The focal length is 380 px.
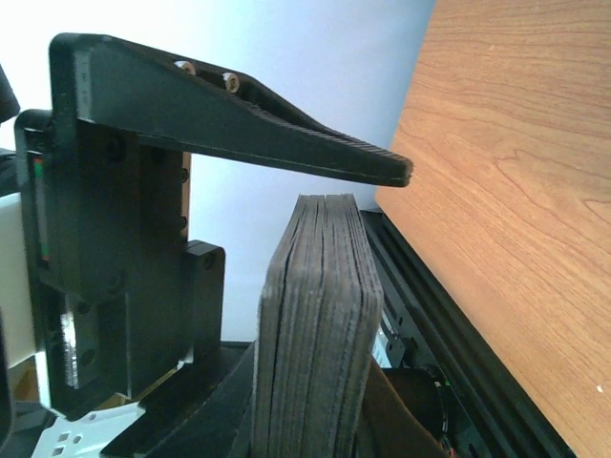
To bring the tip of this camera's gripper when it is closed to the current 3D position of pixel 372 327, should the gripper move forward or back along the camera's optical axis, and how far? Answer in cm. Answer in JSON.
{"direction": "back", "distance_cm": 4.7}

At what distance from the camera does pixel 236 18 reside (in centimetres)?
42.7

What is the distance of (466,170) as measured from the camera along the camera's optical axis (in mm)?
324

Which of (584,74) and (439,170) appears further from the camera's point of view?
(439,170)

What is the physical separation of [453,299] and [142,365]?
26.2 cm

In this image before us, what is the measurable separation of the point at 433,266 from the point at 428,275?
0.015 metres

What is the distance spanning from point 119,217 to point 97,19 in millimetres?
412

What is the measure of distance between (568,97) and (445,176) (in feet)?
0.427

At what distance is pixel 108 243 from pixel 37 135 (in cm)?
3.3

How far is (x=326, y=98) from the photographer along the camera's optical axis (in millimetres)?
485

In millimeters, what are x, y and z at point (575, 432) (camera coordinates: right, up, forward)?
(149, -113, 204)

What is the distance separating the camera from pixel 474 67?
32.6 centimetres

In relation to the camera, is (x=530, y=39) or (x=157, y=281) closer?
(x=157, y=281)

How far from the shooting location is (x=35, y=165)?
0.097 metres

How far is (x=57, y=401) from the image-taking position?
0.122m

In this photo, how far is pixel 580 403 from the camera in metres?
0.203

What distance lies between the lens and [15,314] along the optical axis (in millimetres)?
110

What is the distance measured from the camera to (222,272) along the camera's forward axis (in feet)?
0.542

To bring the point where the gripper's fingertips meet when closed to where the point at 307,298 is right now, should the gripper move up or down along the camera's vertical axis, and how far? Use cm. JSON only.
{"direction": "up", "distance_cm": 2.5}

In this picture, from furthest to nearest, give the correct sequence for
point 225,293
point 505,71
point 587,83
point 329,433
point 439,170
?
point 225,293 > point 439,170 > point 505,71 > point 587,83 > point 329,433

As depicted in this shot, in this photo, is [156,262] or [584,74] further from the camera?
[584,74]

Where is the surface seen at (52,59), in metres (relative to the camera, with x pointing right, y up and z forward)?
(-0.059, 0.040, 0.087)

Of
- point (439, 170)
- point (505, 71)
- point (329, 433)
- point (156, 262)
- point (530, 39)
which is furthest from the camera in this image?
point (439, 170)

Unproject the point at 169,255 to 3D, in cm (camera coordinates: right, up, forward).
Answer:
(-5.1, -1.0, 14.0)

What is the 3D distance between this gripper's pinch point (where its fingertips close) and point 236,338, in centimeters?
59.0

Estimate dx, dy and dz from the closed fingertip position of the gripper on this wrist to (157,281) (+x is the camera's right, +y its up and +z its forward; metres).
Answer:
(-0.055, 0.014, 0.039)

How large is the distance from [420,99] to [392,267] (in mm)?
190
